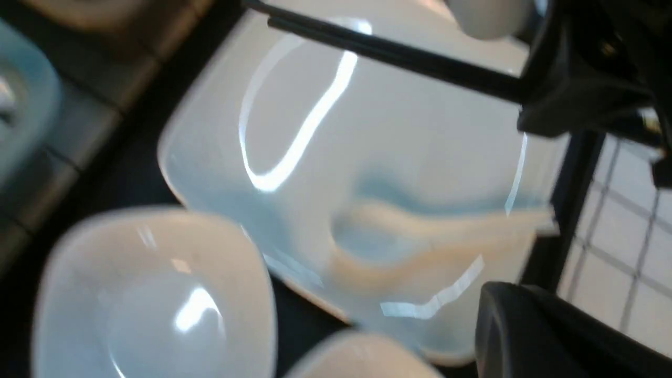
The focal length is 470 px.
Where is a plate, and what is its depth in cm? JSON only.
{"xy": [325, 130], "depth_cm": 32.4}
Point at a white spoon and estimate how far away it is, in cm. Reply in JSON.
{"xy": [420, 247], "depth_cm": 30.7}
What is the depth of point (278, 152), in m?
0.31
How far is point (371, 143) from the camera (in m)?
0.33
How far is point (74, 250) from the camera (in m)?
0.27
